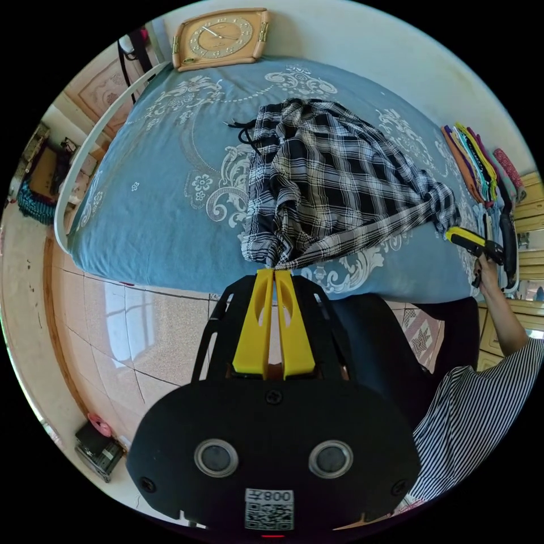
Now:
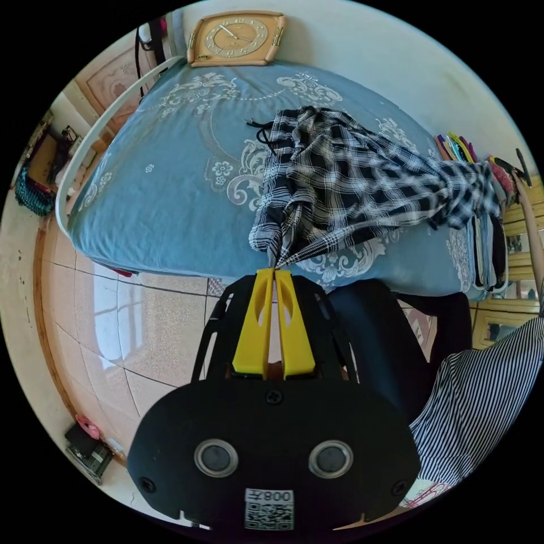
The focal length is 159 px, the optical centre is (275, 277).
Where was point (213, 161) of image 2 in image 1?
[193, 175]
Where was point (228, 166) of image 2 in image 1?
[207, 179]
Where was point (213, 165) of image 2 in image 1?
[193, 179]
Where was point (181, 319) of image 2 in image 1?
[186, 323]
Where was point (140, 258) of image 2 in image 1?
[132, 277]
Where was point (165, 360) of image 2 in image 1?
[172, 361]
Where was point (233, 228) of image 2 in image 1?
[212, 247]
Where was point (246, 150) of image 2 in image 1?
[227, 158]
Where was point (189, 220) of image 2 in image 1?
[171, 240]
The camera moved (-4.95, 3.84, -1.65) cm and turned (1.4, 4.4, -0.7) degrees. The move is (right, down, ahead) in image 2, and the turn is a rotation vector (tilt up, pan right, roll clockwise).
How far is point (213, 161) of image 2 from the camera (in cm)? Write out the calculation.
Same point in image 1: (193, 175)
Lens distortion: too large to triangulate
Estimated depth ≈ 25.2 cm
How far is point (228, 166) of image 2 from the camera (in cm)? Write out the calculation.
Same point in image 1: (207, 179)
Lens distortion: too large to triangulate
Estimated depth ≈ 25.7 cm
